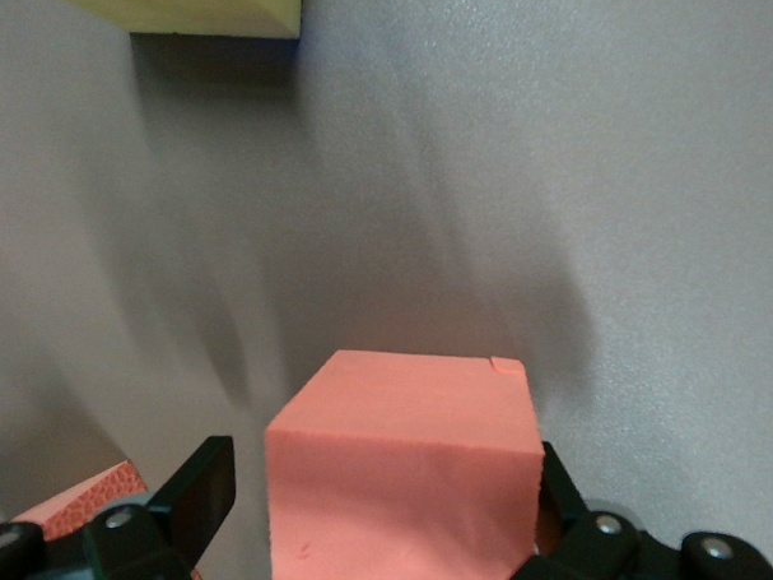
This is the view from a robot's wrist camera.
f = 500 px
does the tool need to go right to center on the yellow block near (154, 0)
No

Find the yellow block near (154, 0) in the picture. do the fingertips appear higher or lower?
Lower

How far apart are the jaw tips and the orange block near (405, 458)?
Approximately 6.2cm

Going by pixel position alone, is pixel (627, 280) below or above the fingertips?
Above

